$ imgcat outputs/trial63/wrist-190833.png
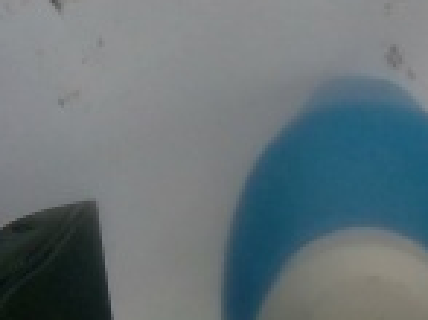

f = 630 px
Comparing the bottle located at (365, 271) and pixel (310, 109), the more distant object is pixel (310, 109).
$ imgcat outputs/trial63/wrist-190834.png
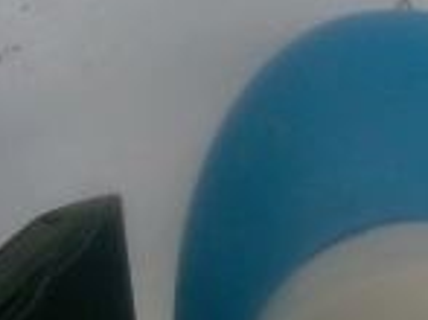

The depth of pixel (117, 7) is 9.0 inches.
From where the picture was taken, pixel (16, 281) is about 3.1 inches away.
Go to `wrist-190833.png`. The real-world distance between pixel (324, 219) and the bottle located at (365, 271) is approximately 0.6 inches.
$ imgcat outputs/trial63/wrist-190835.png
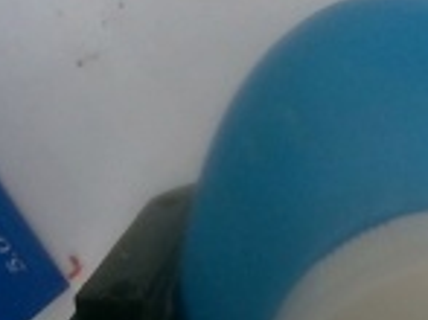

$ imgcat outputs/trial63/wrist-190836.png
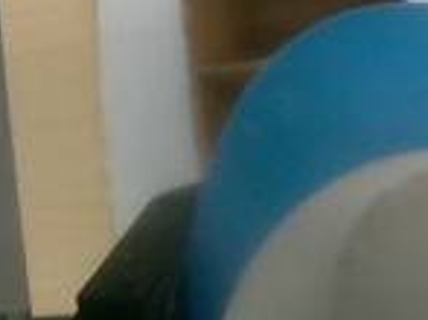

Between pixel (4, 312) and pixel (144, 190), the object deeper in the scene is pixel (4, 312).
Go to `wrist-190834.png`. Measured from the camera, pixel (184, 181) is 9.3 inches away.
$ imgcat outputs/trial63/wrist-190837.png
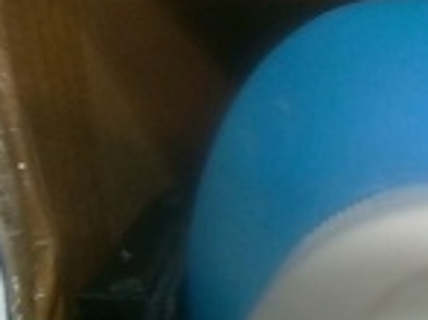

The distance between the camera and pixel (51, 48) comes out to 4.0 inches.
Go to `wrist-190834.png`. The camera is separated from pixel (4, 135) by 9.6 inches.
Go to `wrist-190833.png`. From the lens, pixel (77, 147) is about 11.4 inches away.
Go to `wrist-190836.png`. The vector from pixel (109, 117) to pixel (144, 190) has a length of 2.4 inches.
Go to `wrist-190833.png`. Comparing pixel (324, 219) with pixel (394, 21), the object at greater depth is pixel (394, 21).
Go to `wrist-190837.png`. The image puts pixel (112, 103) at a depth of 4.7 inches.
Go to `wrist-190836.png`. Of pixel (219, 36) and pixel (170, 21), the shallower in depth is pixel (219, 36).
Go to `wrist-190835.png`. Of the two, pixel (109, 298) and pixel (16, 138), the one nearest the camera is pixel (109, 298).
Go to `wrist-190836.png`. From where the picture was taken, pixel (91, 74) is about 19.9 inches away.
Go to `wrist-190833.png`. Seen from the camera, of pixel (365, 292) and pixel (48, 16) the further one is pixel (48, 16).
